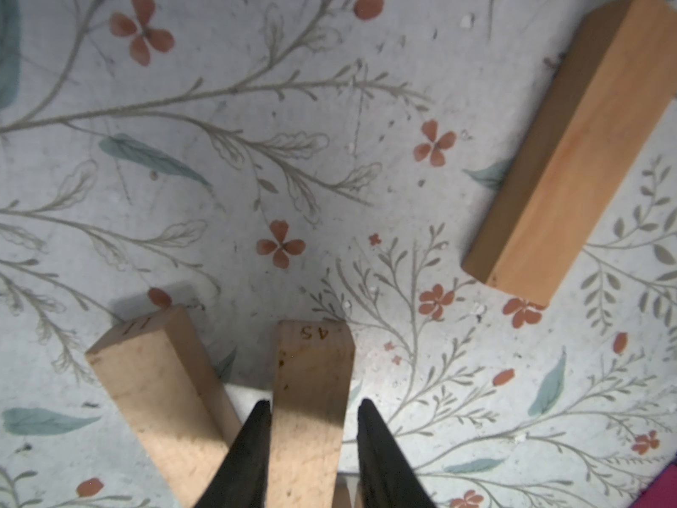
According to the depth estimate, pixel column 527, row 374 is 5 inches from the camera.
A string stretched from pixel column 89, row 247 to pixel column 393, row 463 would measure 4 inches.
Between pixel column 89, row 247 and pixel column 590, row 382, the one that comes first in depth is pixel column 89, row 247.
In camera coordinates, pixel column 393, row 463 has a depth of 3 inches.
